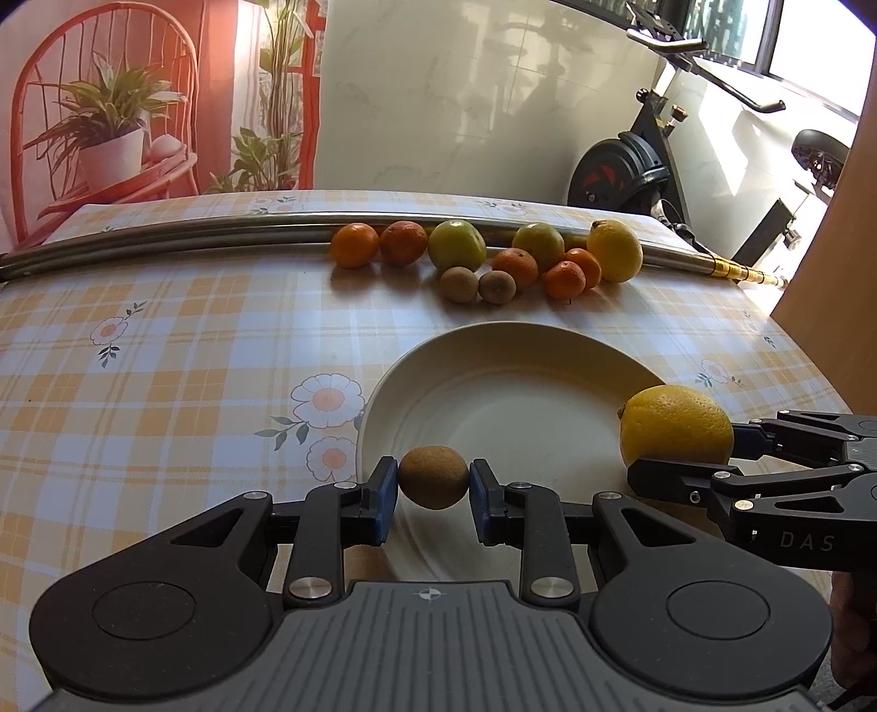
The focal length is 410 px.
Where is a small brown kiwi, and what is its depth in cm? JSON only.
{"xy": [433, 477], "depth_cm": 13.8}
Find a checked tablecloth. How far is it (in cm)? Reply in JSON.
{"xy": [165, 340], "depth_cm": 22.7}
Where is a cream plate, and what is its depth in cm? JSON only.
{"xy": [494, 356], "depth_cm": 24.0}
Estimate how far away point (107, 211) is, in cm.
36.9
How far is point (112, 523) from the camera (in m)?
0.138
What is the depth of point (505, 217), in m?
0.451
